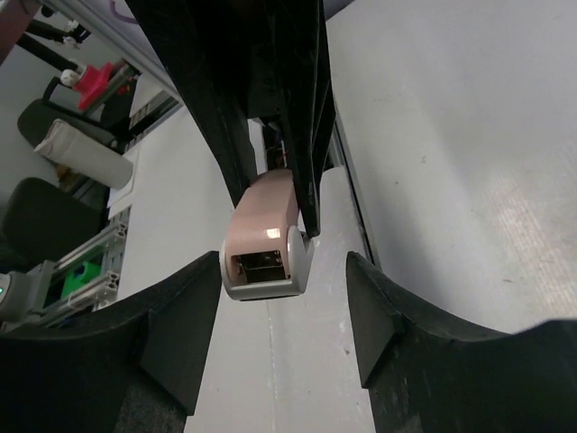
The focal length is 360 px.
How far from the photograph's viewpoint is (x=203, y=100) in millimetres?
147

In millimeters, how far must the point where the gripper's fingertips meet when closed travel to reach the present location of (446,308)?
245

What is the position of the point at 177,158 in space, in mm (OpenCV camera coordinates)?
(-256, -119, 756)

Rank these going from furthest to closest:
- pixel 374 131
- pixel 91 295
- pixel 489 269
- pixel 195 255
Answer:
pixel 91 295, pixel 195 255, pixel 374 131, pixel 489 269

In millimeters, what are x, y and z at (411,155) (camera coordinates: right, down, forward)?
(139, -70, 426)

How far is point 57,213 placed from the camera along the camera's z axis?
5.660 feet

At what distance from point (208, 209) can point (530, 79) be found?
487mm

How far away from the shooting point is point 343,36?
60.9 cm

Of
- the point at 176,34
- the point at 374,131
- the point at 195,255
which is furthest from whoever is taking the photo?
the point at 195,255

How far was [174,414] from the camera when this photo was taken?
9.4 centimetres

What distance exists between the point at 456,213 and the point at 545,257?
0.290 ft

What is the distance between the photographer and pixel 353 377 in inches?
13.86

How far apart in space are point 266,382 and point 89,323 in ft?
1.241

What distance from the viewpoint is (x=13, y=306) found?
0.761m

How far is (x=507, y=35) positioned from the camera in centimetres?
41.9

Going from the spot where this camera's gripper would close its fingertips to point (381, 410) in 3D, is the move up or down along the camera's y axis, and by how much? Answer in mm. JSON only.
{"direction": "down", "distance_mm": 29}

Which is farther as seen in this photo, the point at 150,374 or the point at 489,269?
the point at 489,269

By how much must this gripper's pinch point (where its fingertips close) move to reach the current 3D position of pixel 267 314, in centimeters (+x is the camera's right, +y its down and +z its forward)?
(-3.1, 10.9, 30.1)

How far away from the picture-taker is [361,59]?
554 mm

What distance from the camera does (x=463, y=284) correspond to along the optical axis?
13.06 inches

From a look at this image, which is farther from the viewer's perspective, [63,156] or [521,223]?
[63,156]

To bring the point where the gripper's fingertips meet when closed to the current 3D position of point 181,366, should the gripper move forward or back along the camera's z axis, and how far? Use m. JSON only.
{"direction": "back", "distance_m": 0.051}

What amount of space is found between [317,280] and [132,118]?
84.9 centimetres

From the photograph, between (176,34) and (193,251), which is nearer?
(176,34)

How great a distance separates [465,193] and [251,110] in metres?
0.267

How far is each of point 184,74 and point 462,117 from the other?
0.361 m

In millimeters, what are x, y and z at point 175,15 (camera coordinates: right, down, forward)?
(-45, -74, 131)
